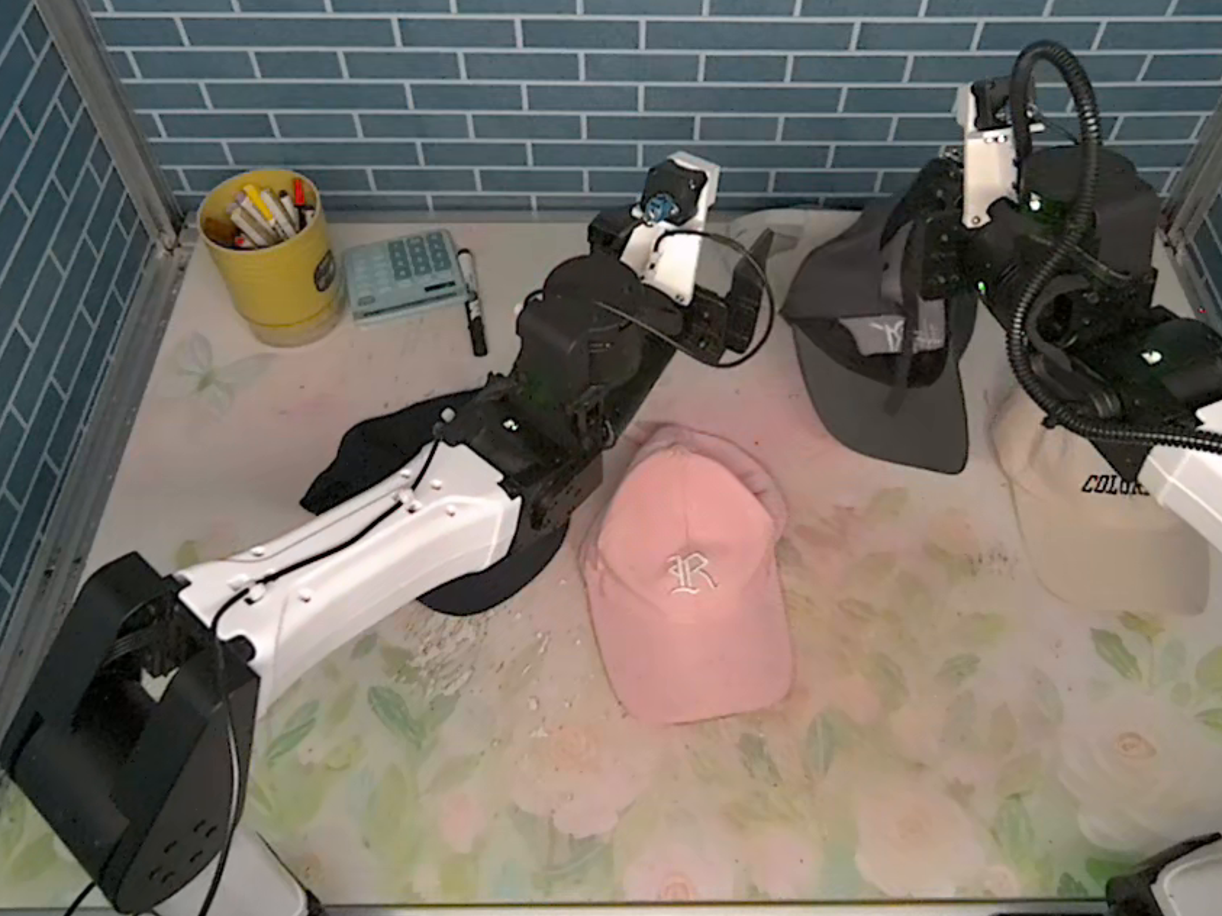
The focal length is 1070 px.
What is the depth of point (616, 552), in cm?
90.0
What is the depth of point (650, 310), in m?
0.683
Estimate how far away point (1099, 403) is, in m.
0.547
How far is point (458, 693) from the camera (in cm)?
88.5
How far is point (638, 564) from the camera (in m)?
0.898
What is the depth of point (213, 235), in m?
1.031
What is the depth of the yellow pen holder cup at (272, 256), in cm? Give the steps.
True size ≈ 17.8 cm
Edges: (272, 168), (272, 344)
Apparent size = 344 - 168 = 176 px
Distance from the camera = focal length · true size / apparent size = 1070 · 17.8 / 176 = 108.2 cm
